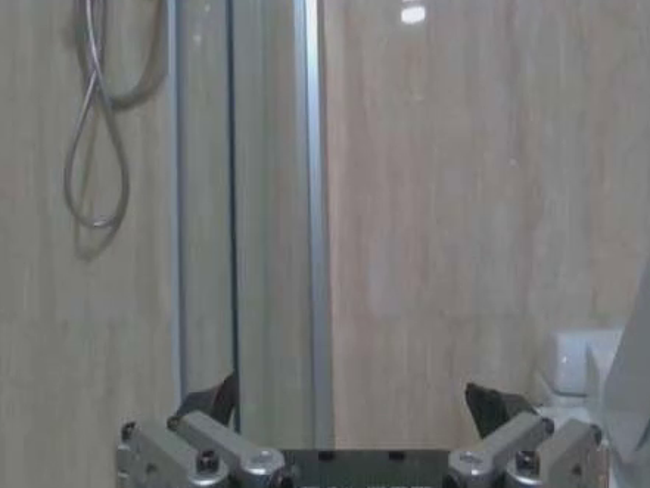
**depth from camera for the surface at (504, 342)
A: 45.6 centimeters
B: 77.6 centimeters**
B

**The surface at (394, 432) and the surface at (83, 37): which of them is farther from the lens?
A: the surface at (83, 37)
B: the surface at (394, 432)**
A

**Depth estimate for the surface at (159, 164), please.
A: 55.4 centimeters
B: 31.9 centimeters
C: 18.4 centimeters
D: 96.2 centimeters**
D

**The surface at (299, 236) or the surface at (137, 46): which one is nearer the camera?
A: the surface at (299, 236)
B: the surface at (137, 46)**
A

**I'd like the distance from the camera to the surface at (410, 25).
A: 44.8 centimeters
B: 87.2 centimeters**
B

